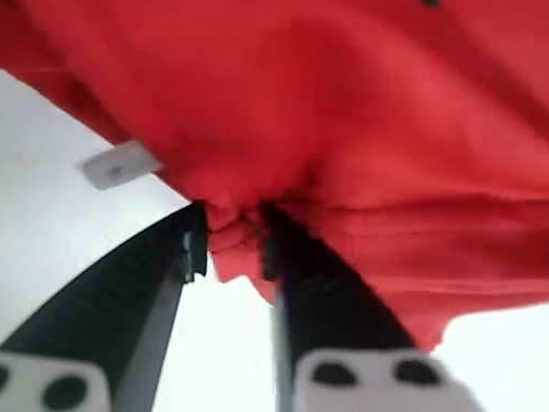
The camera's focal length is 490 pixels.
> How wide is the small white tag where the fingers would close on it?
About 0.4 inches
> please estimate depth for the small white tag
About 5.1 inches
